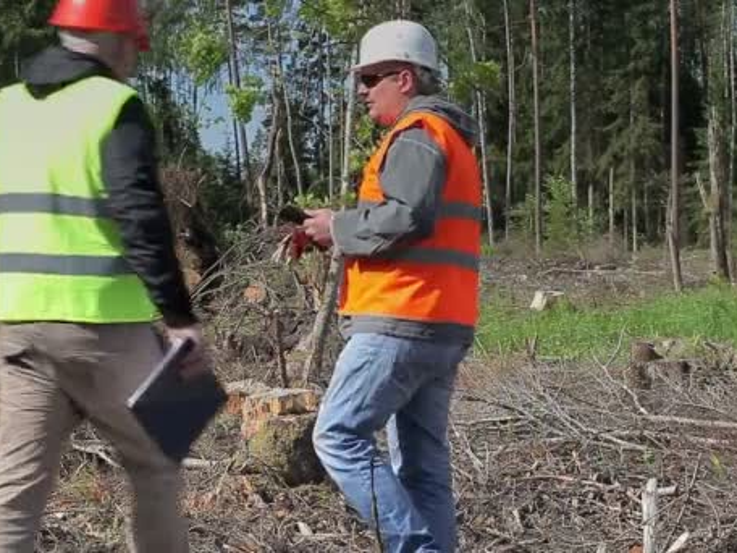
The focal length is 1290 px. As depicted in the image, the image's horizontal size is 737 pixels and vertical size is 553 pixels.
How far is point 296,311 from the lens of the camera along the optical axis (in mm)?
9102

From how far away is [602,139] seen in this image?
163 ft

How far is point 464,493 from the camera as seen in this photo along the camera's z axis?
19.3 ft

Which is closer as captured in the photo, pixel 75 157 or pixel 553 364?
pixel 75 157

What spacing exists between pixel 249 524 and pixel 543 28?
44.8 meters

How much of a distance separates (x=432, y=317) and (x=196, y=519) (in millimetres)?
1993

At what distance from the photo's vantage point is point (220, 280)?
9.77m

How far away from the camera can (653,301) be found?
17.4 metres

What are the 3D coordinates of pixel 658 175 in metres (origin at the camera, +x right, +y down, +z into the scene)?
(10.81, -3.77, 47.99)

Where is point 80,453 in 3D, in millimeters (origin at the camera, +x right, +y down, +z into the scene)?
(-1497, 918, 6685)

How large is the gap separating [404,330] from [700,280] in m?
19.7

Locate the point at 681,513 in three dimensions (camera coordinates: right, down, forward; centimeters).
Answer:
(130, 99, 537)

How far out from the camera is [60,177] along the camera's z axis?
366cm

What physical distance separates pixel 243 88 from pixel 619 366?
4.36m

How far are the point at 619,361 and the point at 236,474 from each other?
4.51 metres

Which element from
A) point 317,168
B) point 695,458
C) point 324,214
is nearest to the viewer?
point 324,214

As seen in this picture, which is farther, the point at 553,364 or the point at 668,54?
the point at 668,54

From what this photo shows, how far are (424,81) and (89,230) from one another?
1.31 meters

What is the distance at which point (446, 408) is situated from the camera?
4.47 meters

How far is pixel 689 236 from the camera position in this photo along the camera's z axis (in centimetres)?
4745

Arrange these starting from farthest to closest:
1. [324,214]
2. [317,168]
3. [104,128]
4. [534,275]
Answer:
[317,168] > [534,275] > [324,214] > [104,128]

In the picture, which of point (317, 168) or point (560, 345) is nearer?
point (560, 345)

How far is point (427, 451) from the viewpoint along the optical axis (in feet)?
14.6
